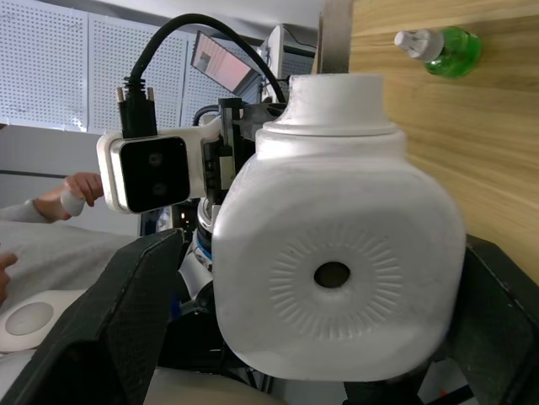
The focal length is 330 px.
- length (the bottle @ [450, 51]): 6.6 centimetres.
